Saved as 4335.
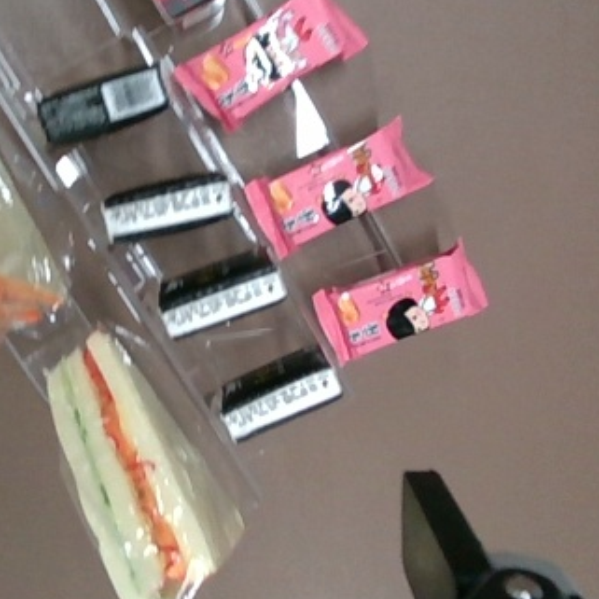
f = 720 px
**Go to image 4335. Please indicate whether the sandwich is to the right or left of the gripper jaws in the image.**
Left.

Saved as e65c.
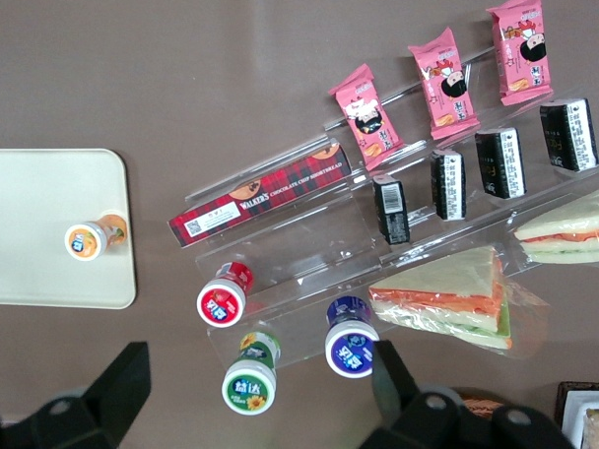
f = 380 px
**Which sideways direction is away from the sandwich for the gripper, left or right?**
Left.

